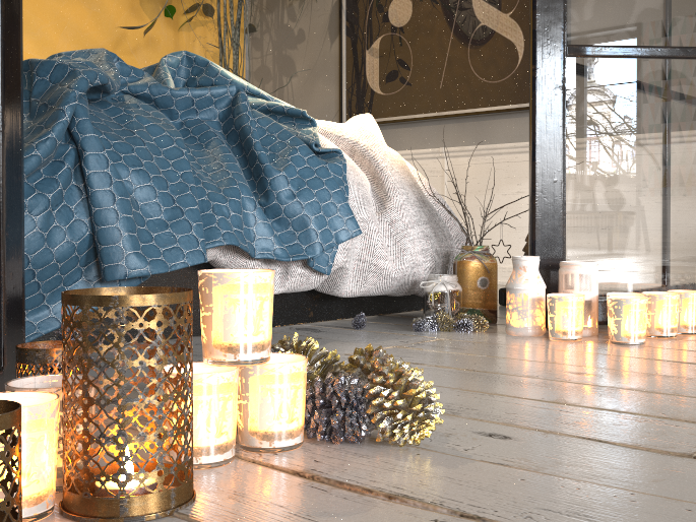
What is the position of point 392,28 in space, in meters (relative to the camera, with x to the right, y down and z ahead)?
(0.21, -1.08, 4.15)

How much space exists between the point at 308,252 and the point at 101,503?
1.27m

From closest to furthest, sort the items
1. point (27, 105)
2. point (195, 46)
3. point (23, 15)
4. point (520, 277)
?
point (27, 105), point (520, 277), point (23, 15), point (195, 46)

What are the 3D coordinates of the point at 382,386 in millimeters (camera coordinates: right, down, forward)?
(39, 138, 994)

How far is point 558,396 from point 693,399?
19cm

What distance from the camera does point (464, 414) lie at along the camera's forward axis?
116 cm

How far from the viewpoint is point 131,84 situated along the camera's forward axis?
2.07 m

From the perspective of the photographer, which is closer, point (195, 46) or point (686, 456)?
point (686, 456)

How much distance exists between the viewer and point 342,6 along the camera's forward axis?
4.36 m

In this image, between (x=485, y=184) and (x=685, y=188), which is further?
(x=485, y=184)

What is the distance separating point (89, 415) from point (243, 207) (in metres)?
1.12

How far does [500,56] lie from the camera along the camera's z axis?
375 cm

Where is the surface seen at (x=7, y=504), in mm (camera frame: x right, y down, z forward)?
(-264, 189, 721)

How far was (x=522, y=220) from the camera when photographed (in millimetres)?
3724

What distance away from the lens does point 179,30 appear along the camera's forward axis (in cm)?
455

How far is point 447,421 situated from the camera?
3.65 feet

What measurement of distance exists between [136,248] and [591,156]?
1.07 metres

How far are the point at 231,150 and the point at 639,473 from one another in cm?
137

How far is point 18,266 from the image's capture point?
1.14 metres

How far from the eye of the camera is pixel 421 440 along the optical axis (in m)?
1.03

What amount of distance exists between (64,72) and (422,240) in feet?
3.19

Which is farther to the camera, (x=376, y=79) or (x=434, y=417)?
(x=376, y=79)

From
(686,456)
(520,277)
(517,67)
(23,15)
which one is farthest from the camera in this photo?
(23,15)
